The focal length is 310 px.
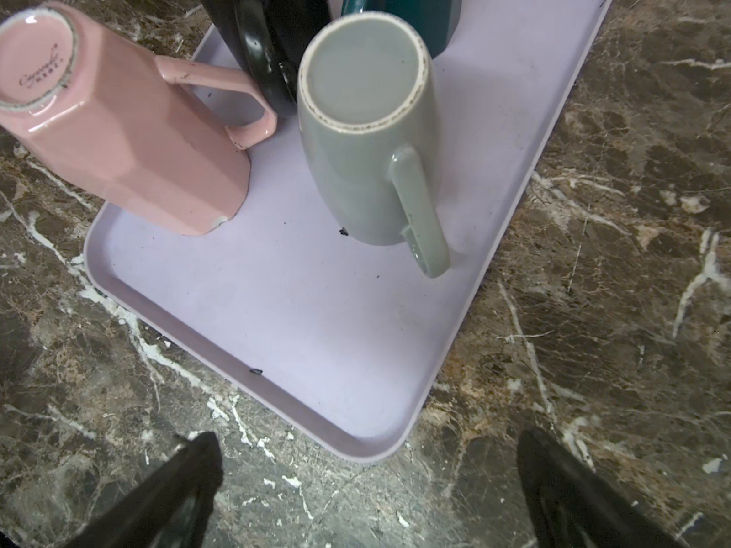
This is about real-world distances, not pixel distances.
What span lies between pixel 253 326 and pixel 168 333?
0.184 ft

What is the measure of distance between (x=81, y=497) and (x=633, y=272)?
0.40 meters

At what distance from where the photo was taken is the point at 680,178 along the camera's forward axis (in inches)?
7.76

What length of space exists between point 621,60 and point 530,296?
175 millimetres

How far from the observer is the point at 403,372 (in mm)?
199

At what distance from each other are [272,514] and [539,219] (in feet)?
0.83

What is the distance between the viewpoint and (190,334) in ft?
0.72

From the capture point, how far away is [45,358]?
24.0 centimetres

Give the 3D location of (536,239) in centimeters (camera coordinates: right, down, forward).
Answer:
(11.5, -2.1, 20.3)

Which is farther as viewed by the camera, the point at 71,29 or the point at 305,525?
the point at 305,525

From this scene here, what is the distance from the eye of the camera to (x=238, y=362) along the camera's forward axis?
21.4cm

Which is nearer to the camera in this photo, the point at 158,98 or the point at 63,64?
the point at 63,64

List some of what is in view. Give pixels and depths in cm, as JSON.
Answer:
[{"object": "lilac tray", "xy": [312, 332], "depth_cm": 21.2}]

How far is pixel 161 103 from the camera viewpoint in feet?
0.51

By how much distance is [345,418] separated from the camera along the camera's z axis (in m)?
0.20

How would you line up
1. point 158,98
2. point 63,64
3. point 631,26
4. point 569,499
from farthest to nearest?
point 631,26, point 158,98, point 63,64, point 569,499

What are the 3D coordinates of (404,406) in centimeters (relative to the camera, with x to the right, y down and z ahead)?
(2.5, 7.9, 19.5)

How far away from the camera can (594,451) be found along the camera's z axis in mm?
180
